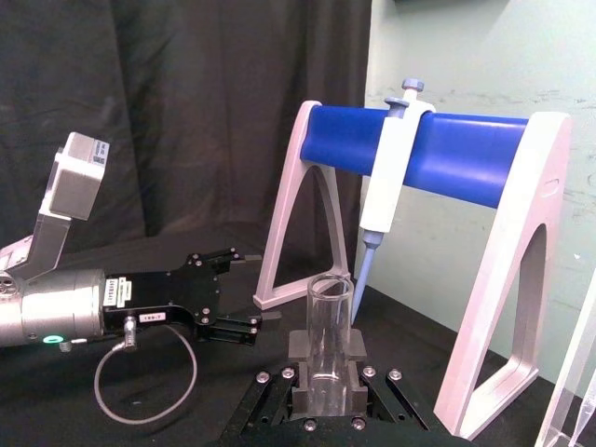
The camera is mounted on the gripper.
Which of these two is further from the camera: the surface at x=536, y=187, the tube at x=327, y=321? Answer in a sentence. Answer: It's the surface at x=536, y=187.
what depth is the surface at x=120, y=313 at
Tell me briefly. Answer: Estimated at 11.9 in.
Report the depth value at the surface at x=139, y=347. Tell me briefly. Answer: Looks like 16.8 in.
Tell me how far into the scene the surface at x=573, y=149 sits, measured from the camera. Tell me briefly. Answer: About 22.9 in.
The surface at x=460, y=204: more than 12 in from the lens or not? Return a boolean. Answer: True
